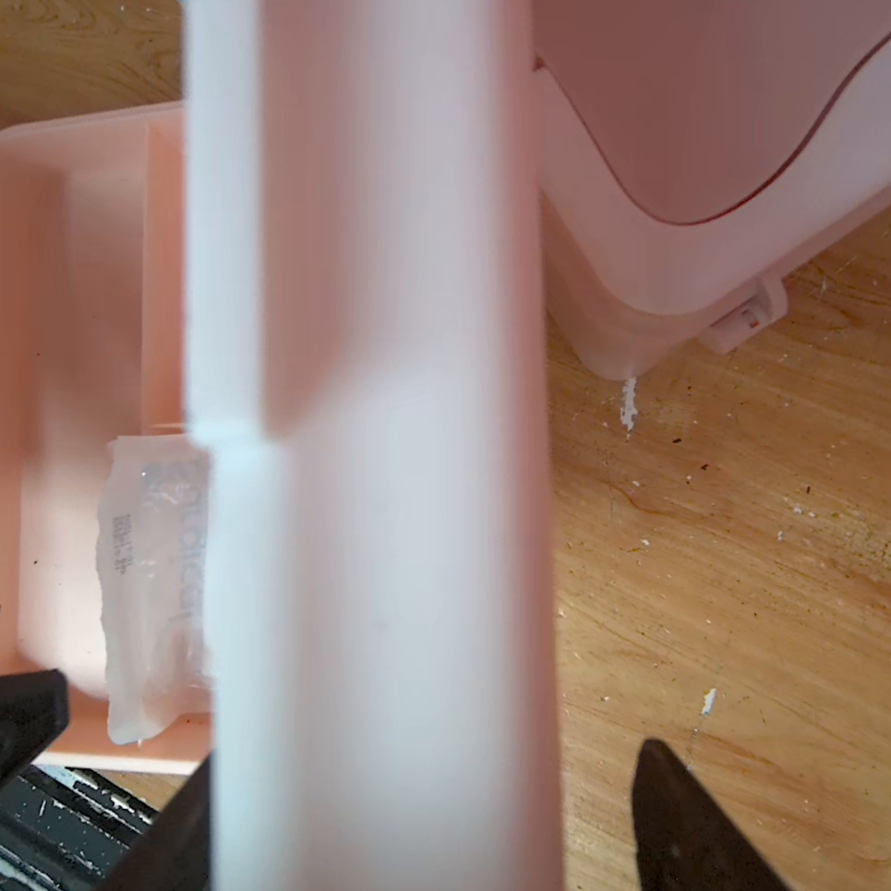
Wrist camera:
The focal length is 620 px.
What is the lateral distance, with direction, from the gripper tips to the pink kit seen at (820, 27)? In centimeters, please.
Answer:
right by 9.7 cm
